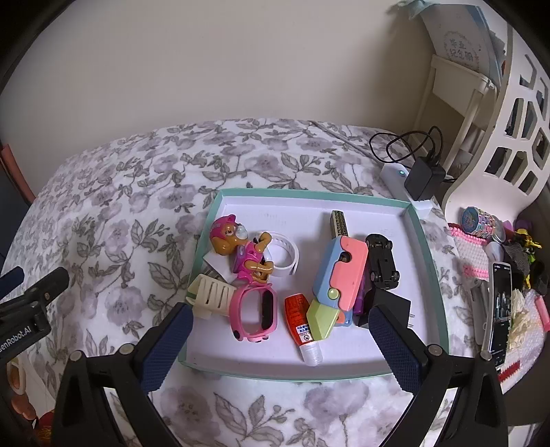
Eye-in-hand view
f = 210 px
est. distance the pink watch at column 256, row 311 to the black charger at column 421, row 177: 300 mm
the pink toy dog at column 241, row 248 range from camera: 199 mm
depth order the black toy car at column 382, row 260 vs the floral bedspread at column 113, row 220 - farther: the floral bedspread
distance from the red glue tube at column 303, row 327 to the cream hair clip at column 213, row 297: 90 mm
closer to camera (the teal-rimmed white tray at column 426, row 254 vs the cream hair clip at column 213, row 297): the cream hair clip
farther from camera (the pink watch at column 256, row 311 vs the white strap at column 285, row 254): the white strap
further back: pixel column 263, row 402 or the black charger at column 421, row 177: the black charger at column 421, row 177
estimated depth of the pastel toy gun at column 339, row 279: 192 mm
